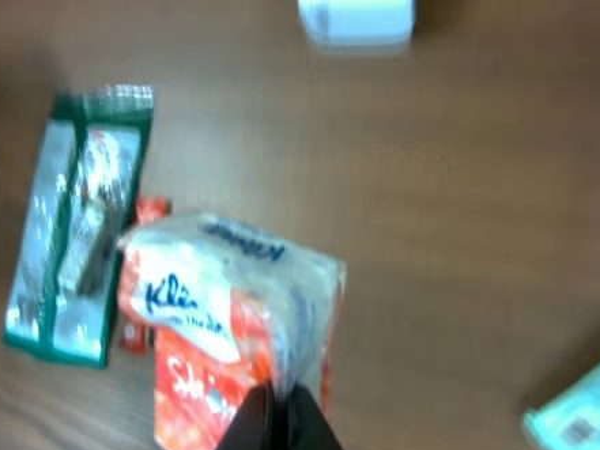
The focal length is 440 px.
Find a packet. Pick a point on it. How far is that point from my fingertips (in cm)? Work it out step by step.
Where the fingertips would meet: pixel (279, 406), depth ≈ 9.5 cm
Packet: pixel (95, 140), depth ≈ 46.1 cm
Forward = object depth − fingertip depth = 46.1 − 9.5 = 36.6 cm
Right of the fingertips ≈ -19.3 cm
Down from the fingertips ≈ -14.3 cm
Straight-line distance = √(forward² + right² + down²) = √(36.6² + (-19.3)² + (-14.3)²) = 43.8 cm
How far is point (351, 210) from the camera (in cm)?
37.5
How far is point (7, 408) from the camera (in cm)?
50.4
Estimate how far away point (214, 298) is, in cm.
9.4
